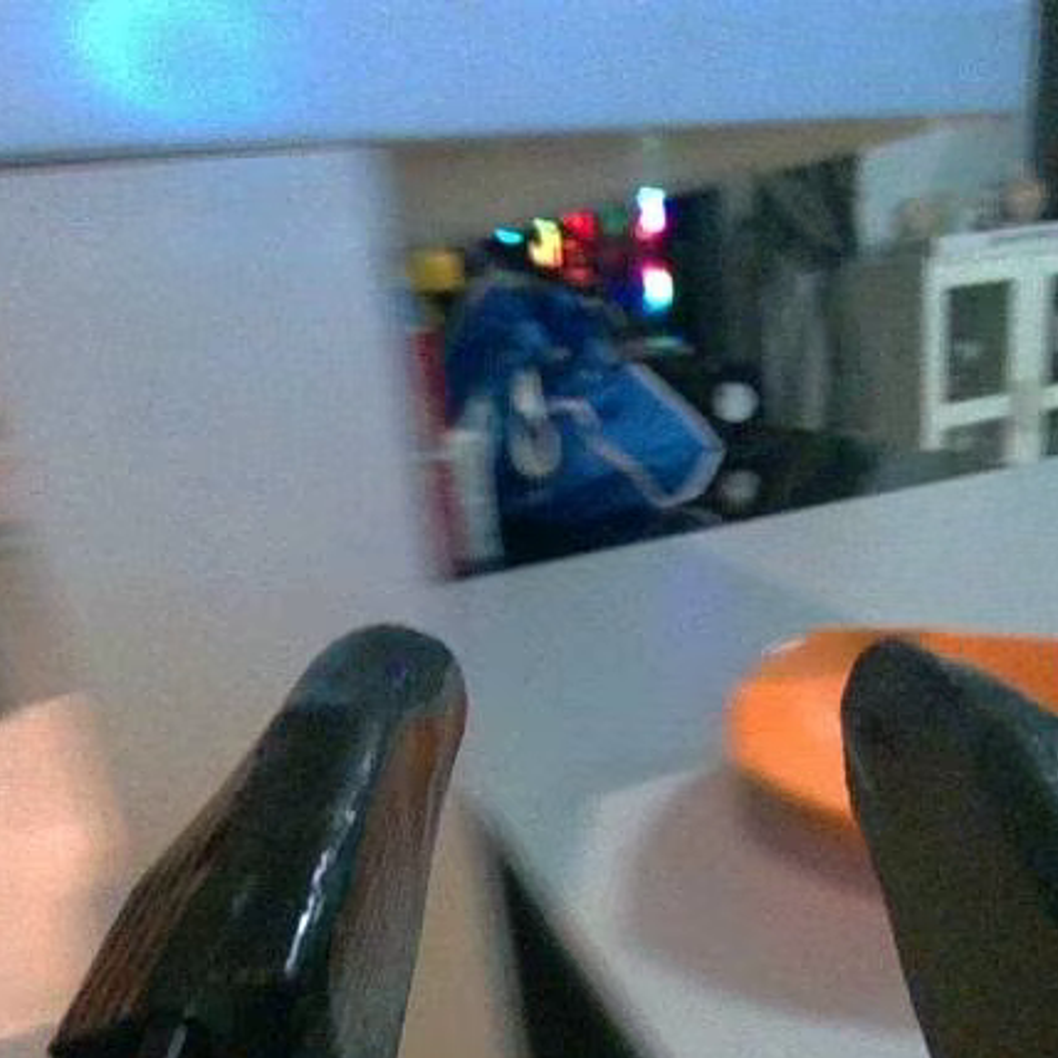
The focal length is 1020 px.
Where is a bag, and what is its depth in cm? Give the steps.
Position in the image: (594, 438)
Endpoints: (459, 317), (643, 510)
Apparent span = √((643 − 459)² + (510 − 317)²) = 267 px
Real span ≈ 24.6 cm
Depth = focal length × real span ÷ apparent span = 1020 × 24.6 ÷ 267 = 94.0 cm
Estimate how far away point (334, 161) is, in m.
0.23
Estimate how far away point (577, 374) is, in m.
0.93
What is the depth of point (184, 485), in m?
0.23
